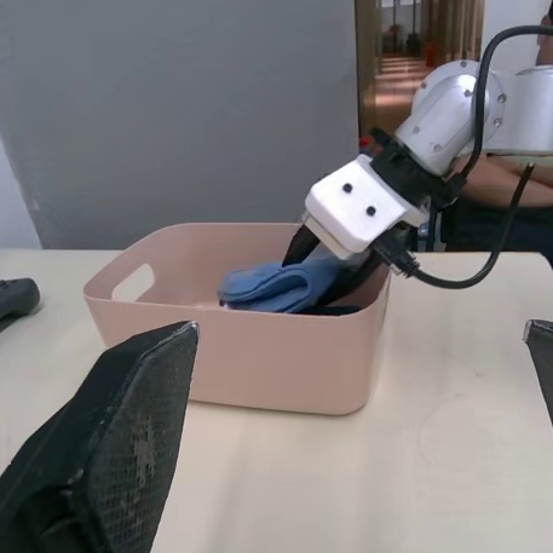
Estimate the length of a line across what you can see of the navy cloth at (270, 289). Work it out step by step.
True span ≈ 9.2 cm
Edges: (218, 296), (333, 281)
Apparent span = √((333 − 218)² + (296 − 281)²) = 116 px
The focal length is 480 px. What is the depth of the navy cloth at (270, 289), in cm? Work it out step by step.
Distance = focal length × true span / apparent span = 480 × 9.2 / 116 = 38.1 cm
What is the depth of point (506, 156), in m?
0.313
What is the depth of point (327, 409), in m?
0.352
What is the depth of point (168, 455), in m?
0.080
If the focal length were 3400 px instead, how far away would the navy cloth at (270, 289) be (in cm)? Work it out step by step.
Distance = focal length × true span / apparent span = 3400 × 9.2 / 116 = 269.7 cm
